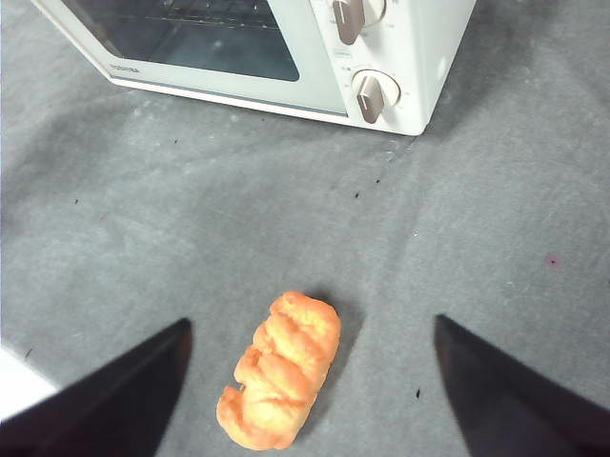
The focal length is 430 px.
If I'm looking through this camera, how far away is the lumpy golden-orange knobbly loaf seen at column 281, row 384? No need to be exact.
Answer:
28 cm
What is the direct line distance between the lumpy golden-orange knobbly loaf seen at column 281, row 384 and the point at column 368, row 150? No need to be exact.
Answer:
21 cm
Can you tell me which is farther away, the point at column 25, row 431 or the point at column 566, row 357?
Answer:
the point at column 566, row 357
Say the depth of the point at column 313, row 132. No need to be exact.
Answer:
41 cm
camera to the point at column 526, row 234 longer than camera to the point at column 368, row 150?
Answer:
no
is the point at column 66, row 152 behind the point at column 226, row 63 depth-wise
Answer:
yes
